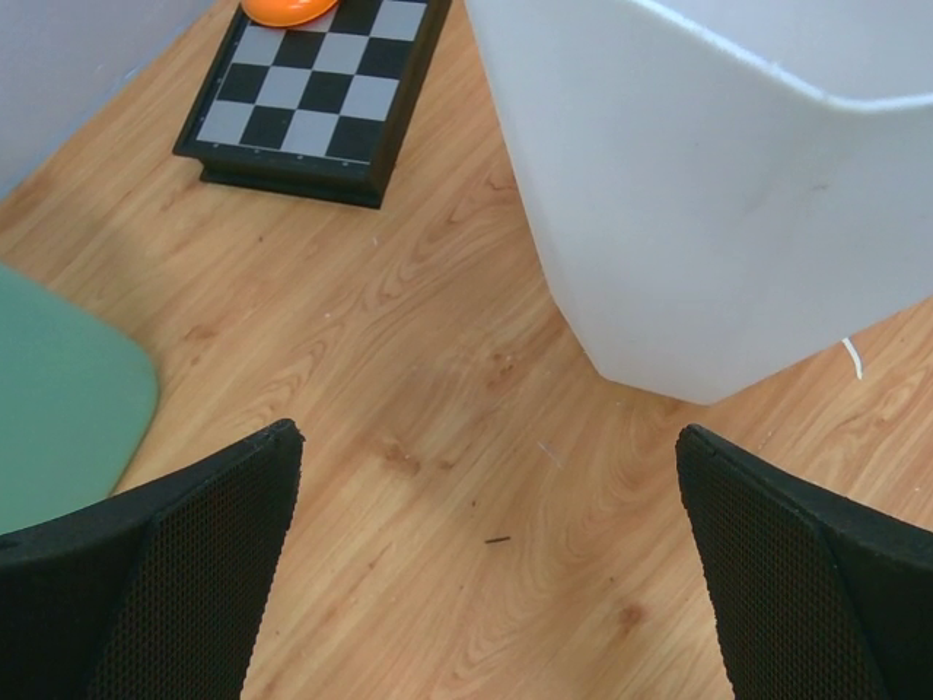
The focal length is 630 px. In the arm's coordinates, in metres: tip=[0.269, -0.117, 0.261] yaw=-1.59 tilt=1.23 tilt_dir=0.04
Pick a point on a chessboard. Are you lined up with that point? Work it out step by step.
Chessboard: at (295, 127)
Spot straight below the gripper: (563, 529)
Gap right in the image: about -0.183 m
Gap up in the image: about 0.278 m
Image right, in the arm's axes = (cos(yaw), sin(yaw)) = (cos(-1.59), sin(-1.59)) = (-0.019, -1.000)
Image up, in the arm's axes = (-sin(yaw), cos(yaw)) = (1.000, -0.019)
Move = gap right * image right + gap up * image up = -0.183 * (-0.019, -1.000) + 0.278 * (1.000, -0.019) = (0.281, 0.178) m
Goal = tip + move = (0.269, -0.117) + (0.281, 0.178) = (0.550, 0.061) m
Length of the move = sqrt(0.281^2 + 0.178^2) = 0.333 m
Lined up (within 0.02 m)? 0.333 >= 0.02, so no
